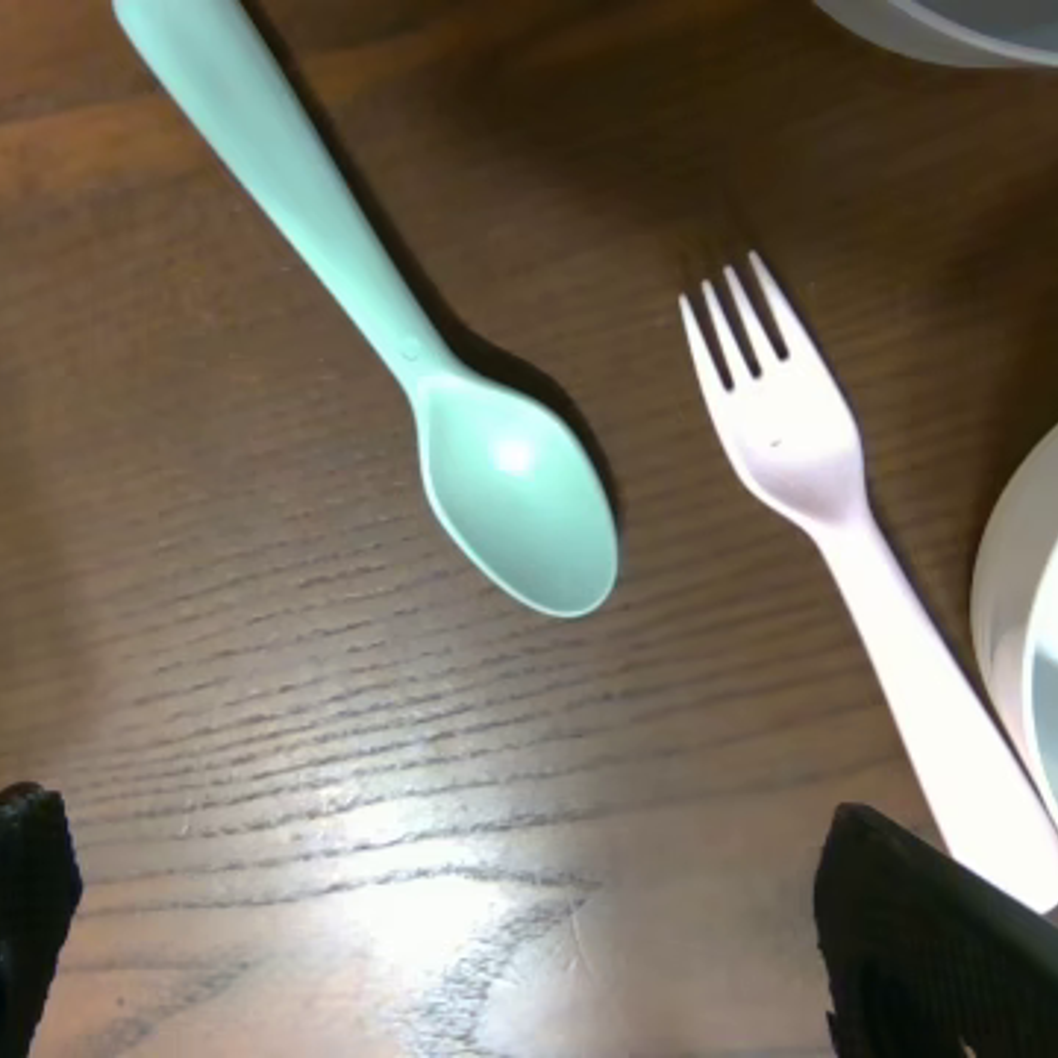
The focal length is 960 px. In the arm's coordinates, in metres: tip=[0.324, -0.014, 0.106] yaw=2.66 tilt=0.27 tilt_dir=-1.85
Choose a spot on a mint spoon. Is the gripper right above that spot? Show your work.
Mint spoon: at (509, 474)
Spot straight below the gripper: (464, 594)
Offset right in the image ≈ 0.009 m
Offset up in the image ≈ 0.028 m
Image right, in the arm's axes = (cos(yaw), sin(yaw)) = (cos(2.66), sin(2.66)) = (-0.886, 0.463)
Image up, in the arm's axes = (-sin(yaw), cos(yaw)) = (-0.463, -0.886)
Move = offset right × image right + offset up × image up = 0.009 × (-0.886, 0.463) + 0.028 × (-0.463, -0.886) = (-0.021, -0.021) m
Goal = tip + move = (0.324, -0.014) + (-0.021, -0.021) = (0.303, -0.035) m
Length of the move = √((-0.021)² + (-0.021)²) = 0.030 m
Lined up (within 0.02 m)? 0.030 ≥ 0.02, so no
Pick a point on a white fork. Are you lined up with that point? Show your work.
White fork: at (777, 407)
Spot straight below the gripper: (464, 594)
Offset right in the image ≈ 0.064 m
Offset up in the image ≈ 0.042 m
Image right, in the arm's axes = (cos(yaw), sin(yaw)) = (cos(2.66), sin(2.66)) = (-0.886, 0.463)
Image up, in the arm's axes = (-sin(yaw), cos(yaw)) = (-0.463, -0.886)
Move = offset right × image right + offset up × image up = 0.064 × (-0.886, 0.463) + 0.042 × (-0.463, -0.886) = (-0.076, -0.008) m
Goal = tip + move = (0.324, -0.014) + (-0.076, -0.008) = (0.248, -0.022) m
Length of the move = √((-0.076)² + (-0.008)²) = 0.076 m
Lined up (within 0.02 m)? 0.076 ≥ 0.02, so no
